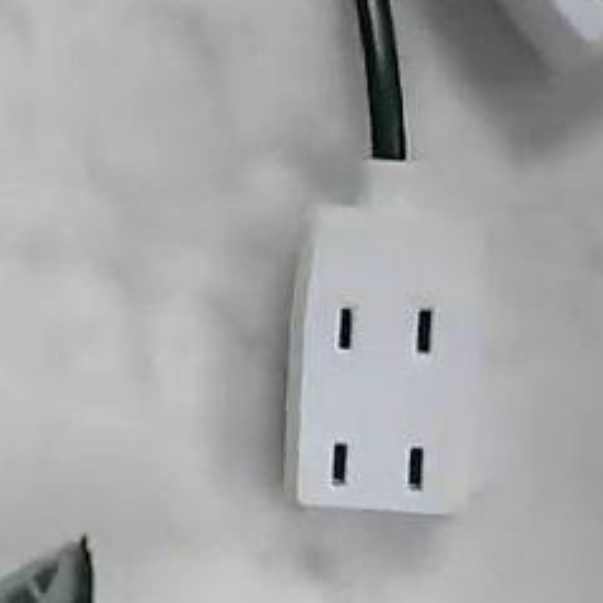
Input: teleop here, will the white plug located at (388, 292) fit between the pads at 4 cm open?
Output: Yes
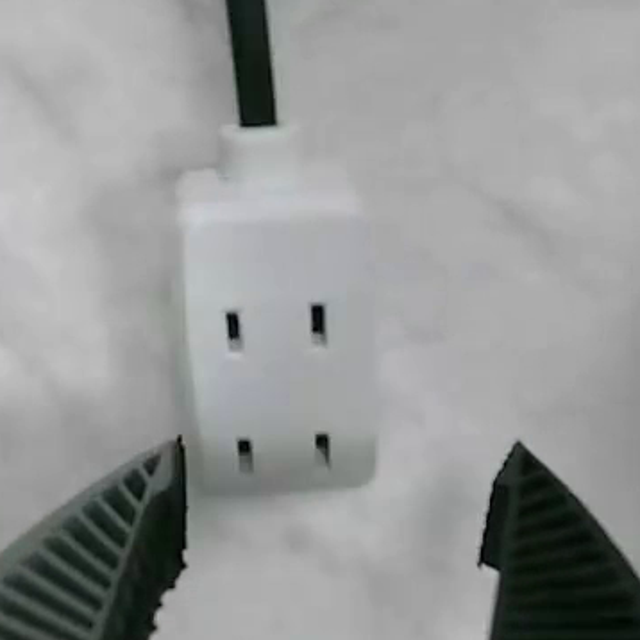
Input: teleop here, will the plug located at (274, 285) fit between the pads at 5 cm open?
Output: Yes
